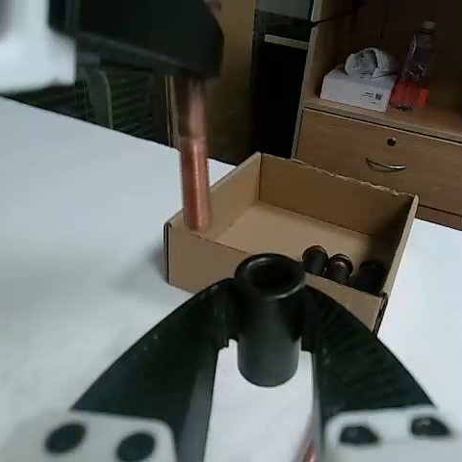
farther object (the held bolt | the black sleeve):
the held bolt
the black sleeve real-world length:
1.7 inches
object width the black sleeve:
0.7 inches
